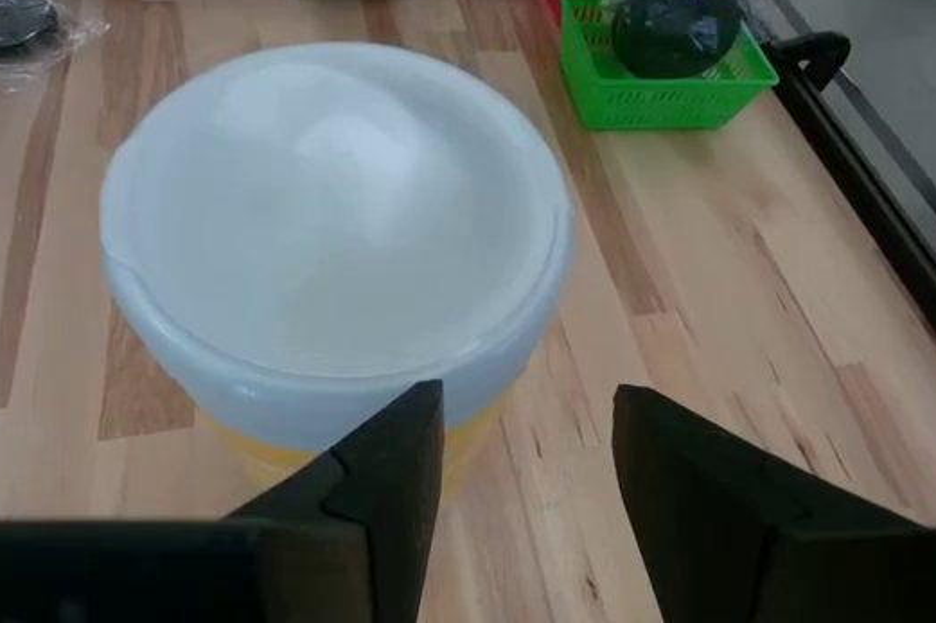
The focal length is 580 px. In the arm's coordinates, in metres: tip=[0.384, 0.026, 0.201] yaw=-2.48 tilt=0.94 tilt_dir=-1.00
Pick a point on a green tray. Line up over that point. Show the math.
Green tray: at (622, 101)
Going straight down, the gripper lands at: (439, 572)
Offset right in the picture ≈ 0.123 m
Offset up in the picture ≈ 0.324 m
Picture right, in the arm's axes = (cos(yaw), sin(yaw)) = (cos(-2.48), sin(-2.48)) = (-0.789, -0.614)
Picture up, in the arm's axes = (-sin(yaw), cos(yaw)) = (0.614, -0.789)
Move = offset right × picture right + offset up × picture up = 0.123 × (-0.789, -0.614) + 0.324 × (0.614, -0.789) = (0.102, -0.331) m
Target = tip + move = (0.384, 0.026) + (0.102, -0.331) = (0.486, -0.305) m
Length of the move = √(0.102² + (-0.331)²) = 0.346 m
Lined up to begin with (within 0.02 m)? 0.346 ≥ 0.02, so no
